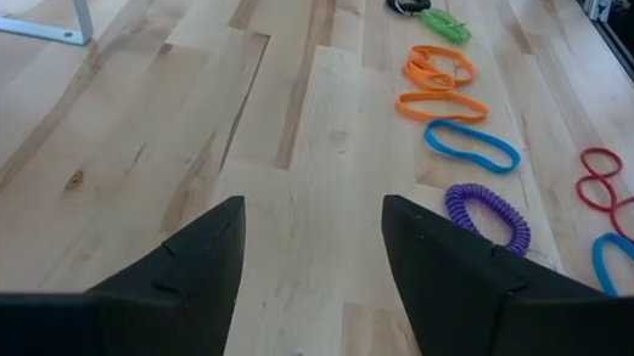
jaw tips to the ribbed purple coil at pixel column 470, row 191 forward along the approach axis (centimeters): 14.0
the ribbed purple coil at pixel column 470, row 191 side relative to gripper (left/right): right
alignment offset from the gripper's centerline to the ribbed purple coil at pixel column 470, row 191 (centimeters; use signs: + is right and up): [11.7, -6.6]
